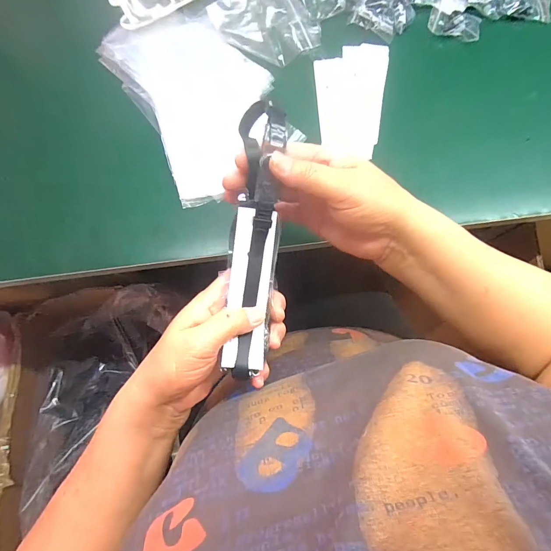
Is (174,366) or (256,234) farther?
(256,234)

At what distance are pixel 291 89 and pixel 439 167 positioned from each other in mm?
200

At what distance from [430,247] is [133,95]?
38.5 cm

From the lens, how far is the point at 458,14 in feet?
1.370

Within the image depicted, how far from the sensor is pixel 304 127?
399mm

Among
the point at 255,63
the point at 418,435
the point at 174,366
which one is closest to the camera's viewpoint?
the point at 418,435

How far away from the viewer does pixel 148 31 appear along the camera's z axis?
0.432 m

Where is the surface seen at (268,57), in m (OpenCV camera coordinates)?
(-0.008, -0.268, 0.412)

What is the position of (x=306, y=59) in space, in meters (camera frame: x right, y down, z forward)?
(0.038, -0.265, 0.413)

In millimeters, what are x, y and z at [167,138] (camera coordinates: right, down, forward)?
(-128, -162, 399)

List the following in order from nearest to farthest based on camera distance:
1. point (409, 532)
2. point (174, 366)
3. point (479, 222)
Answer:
point (409, 532) → point (174, 366) → point (479, 222)

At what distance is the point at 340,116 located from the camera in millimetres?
404

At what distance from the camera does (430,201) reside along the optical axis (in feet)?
1.247

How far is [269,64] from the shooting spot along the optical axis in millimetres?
413

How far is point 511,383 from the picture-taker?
21.6 centimetres

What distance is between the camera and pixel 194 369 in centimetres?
25.2

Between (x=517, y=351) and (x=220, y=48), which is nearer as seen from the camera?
(x=517, y=351)

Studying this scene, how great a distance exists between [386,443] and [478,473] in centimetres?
4.4

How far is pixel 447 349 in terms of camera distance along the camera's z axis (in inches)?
10.30

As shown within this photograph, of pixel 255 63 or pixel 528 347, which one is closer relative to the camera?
pixel 528 347

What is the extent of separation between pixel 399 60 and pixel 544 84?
0.586ft

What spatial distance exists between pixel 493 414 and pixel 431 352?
2.84 inches

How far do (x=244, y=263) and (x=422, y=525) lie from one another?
8.03 inches
